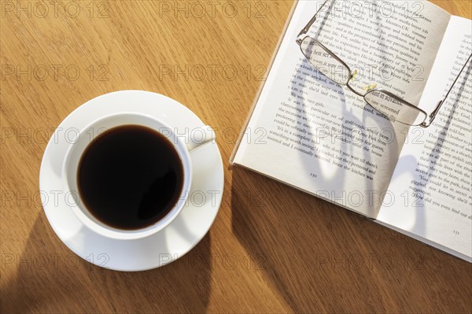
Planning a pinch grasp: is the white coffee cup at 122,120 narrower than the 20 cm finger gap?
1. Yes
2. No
1
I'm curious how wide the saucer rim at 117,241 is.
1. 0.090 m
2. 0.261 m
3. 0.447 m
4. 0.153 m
4
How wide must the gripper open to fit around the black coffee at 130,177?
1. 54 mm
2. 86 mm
2
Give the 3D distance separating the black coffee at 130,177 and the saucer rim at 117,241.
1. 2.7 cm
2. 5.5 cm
2
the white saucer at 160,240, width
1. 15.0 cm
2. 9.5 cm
1
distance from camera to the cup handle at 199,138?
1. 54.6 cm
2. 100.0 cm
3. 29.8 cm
1
